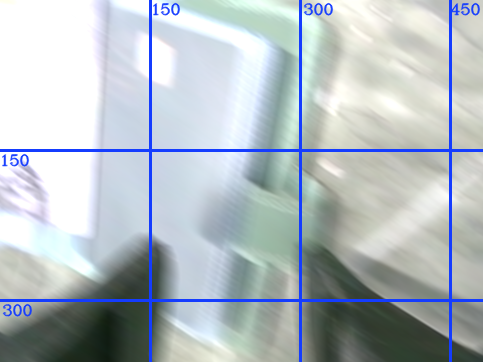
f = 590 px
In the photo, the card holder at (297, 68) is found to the right of the gripper.
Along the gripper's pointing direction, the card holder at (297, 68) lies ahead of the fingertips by 33 mm.
